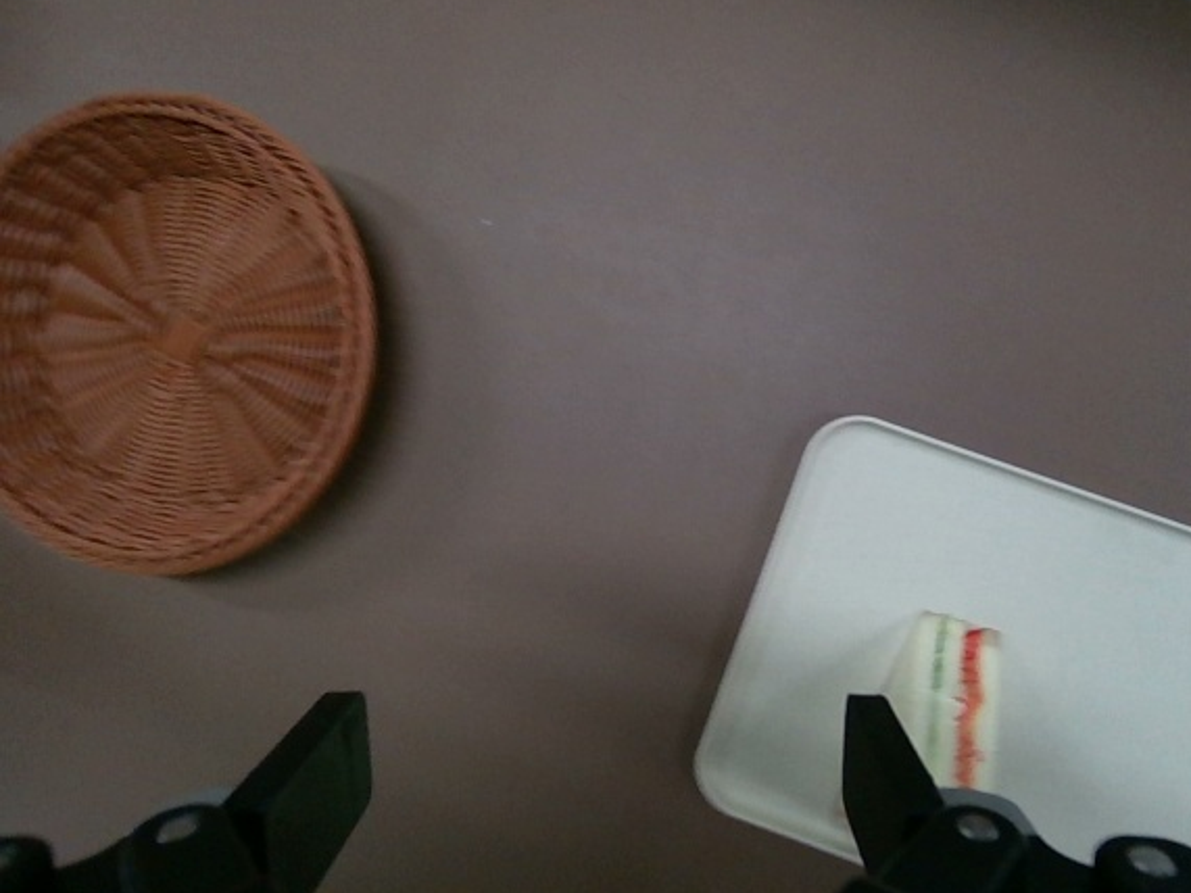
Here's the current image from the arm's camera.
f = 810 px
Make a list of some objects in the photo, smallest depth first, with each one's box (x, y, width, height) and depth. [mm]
1. white striped sandwich: [889, 613, 110, 178]; 476 mm
2. brown wicker basket: [0, 96, 375, 478]; 529 mm

